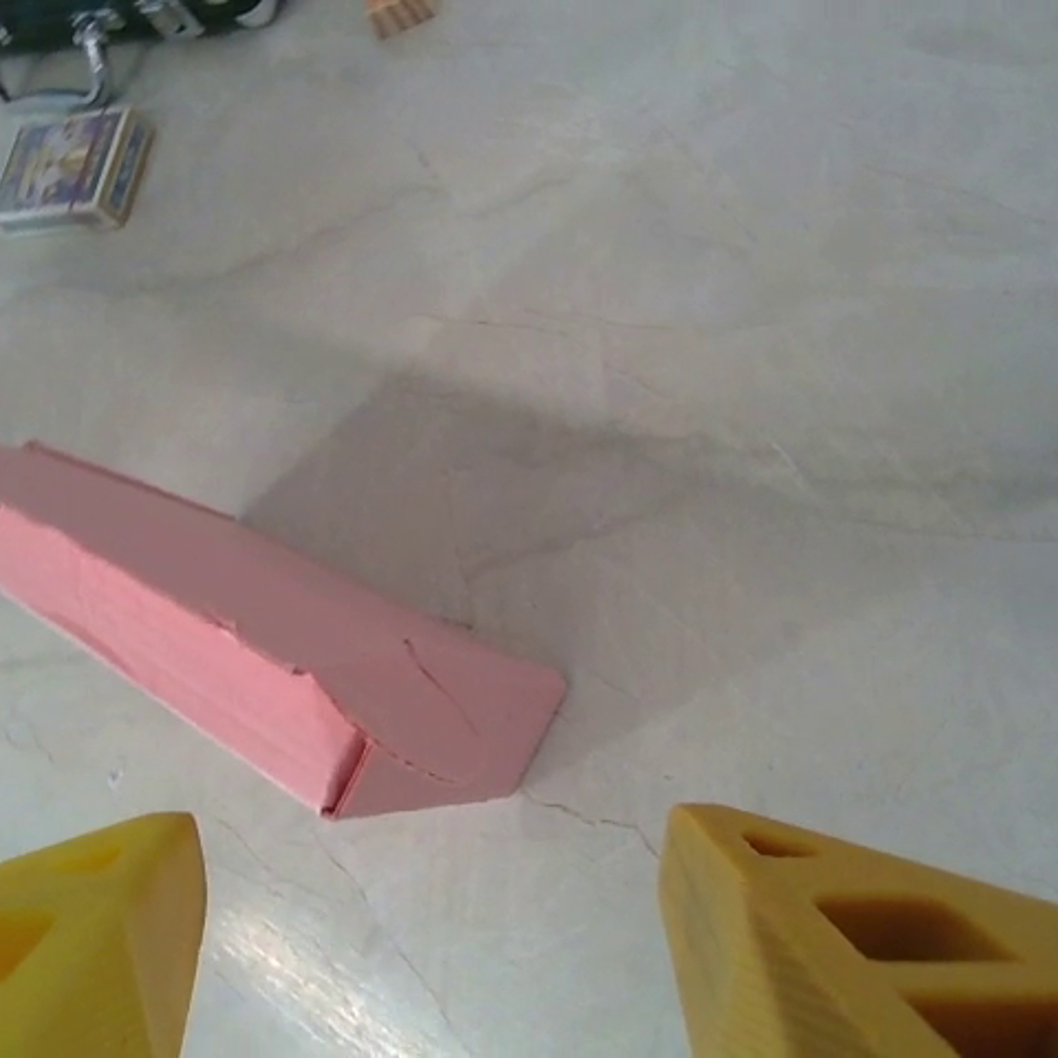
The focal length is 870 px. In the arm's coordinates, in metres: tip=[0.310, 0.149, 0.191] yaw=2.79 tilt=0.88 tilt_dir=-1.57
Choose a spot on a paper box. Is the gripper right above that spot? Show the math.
Paper box: at (360, 699)
Where the gripper would land: (676, 848)
Gap right in the image: about -0.035 m
Gap up in the image: about 0.026 m
Image right, in the arm's axes = (cos(yaw), sin(yaw)) = (cos(2.79), sin(2.79)) = (-0.939, 0.344)
Image up, in the arm's axes = (-sin(yaw), cos(yaw)) = (-0.344, -0.939)
Move = gap right * image right + gap up * image up = -0.035 * (-0.939, 0.344) + 0.026 * (-0.344, -0.939) = (0.024, -0.036) m
Goal = tip + move = (0.310, 0.149) + (0.024, -0.036) = (0.334, 0.113) m
Length of the move = sqrt(0.024^2 + (-0.036)^2) = 0.043 m
Lined up (within 0.02 m)? 0.043 >= 0.02, so no
